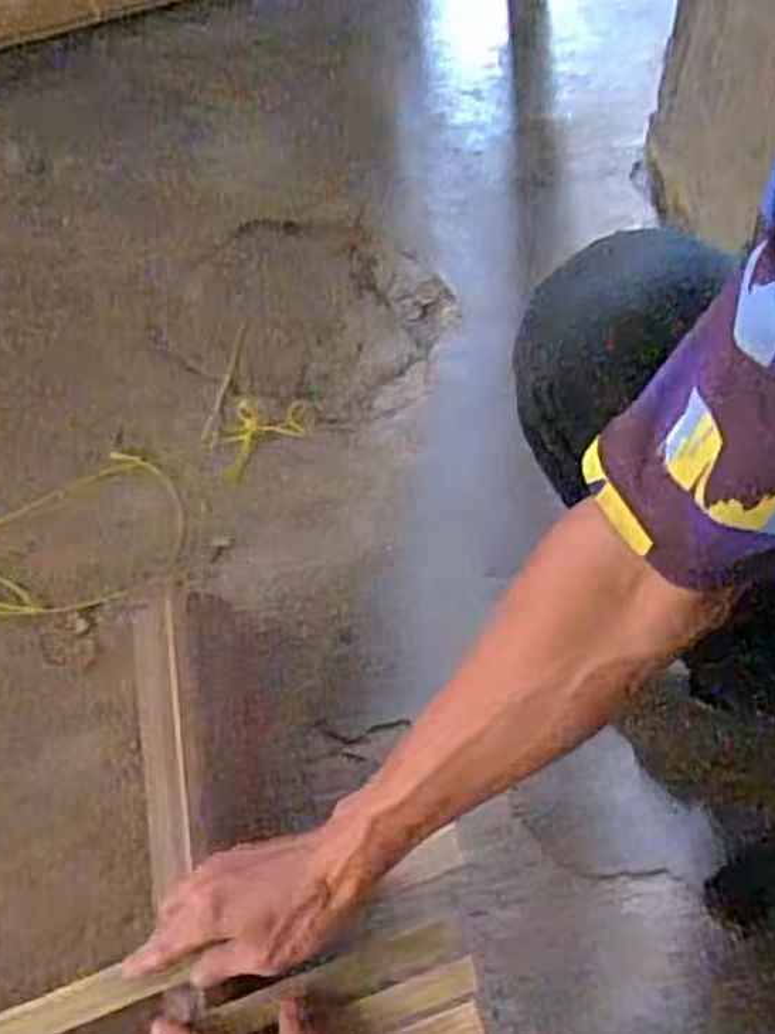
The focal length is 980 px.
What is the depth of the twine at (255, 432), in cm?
78.4
